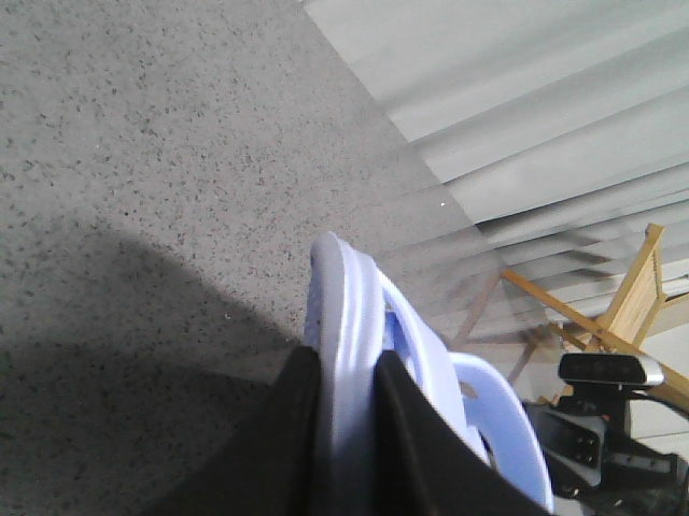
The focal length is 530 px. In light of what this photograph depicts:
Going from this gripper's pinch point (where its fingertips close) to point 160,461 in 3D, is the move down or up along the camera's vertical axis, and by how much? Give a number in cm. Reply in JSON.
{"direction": "down", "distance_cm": 5.4}

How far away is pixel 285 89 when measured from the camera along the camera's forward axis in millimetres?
403

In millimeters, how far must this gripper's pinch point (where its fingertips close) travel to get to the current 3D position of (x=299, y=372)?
21

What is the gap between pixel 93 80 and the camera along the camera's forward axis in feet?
0.764

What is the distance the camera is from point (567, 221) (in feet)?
3.221

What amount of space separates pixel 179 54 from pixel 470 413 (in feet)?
0.789

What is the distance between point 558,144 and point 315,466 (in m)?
0.737

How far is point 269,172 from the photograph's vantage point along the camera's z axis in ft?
1.131

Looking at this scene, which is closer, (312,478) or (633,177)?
(312,478)

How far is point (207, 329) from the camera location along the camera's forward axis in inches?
9.91

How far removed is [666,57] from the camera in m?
0.609

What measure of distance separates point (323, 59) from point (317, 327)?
0.399 metres

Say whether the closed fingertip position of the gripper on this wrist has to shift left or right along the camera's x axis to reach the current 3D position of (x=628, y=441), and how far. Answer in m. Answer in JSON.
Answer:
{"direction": "right", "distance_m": 0.202}

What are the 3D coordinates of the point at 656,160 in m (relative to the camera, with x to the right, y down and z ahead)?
(0.479, -0.117, 0.826)

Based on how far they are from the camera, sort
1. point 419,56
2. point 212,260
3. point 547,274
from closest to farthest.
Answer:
point 212,260 < point 419,56 < point 547,274

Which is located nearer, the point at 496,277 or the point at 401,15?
the point at 401,15

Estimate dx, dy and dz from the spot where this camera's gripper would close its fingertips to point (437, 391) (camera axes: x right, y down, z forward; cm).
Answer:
(2.8, 1.4, 4.6)

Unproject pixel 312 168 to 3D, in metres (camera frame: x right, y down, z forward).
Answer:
(-0.025, -0.053, 0.406)

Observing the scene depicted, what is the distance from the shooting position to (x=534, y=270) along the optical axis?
117.3 cm

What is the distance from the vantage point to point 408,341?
0.167 m

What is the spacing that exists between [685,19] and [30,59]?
597 mm

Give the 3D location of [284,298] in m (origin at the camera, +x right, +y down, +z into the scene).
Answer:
(-0.036, 0.037, 0.319)

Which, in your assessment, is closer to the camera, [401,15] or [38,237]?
[38,237]

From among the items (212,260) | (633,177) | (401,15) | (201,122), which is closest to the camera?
(212,260)

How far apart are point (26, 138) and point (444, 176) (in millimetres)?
645

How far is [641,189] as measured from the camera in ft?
2.971

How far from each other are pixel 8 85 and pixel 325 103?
29.8 centimetres
